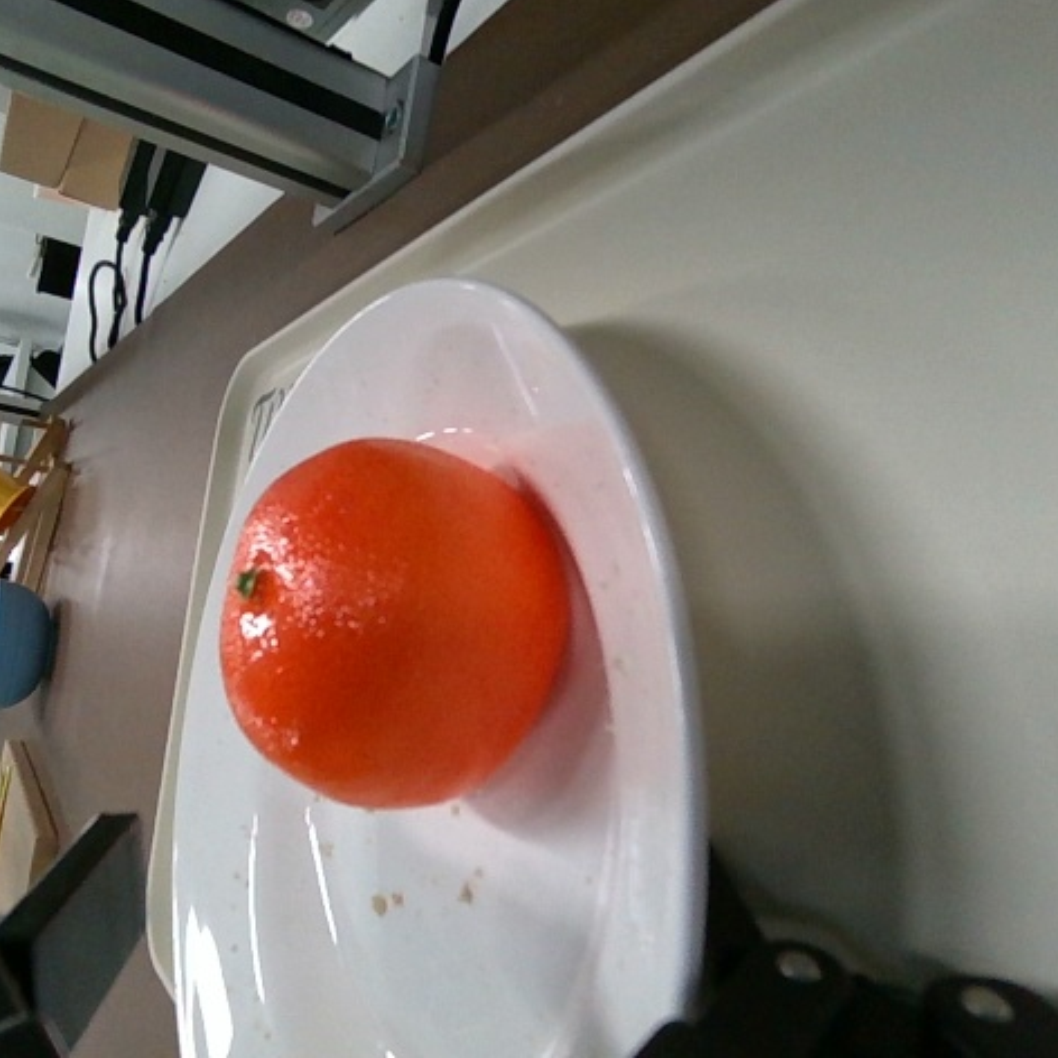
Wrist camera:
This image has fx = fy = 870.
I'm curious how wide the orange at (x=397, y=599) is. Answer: 2.6 in.
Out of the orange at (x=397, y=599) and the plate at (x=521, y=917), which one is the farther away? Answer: The plate.
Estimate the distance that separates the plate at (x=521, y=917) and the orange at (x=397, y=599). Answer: 2.9 in.
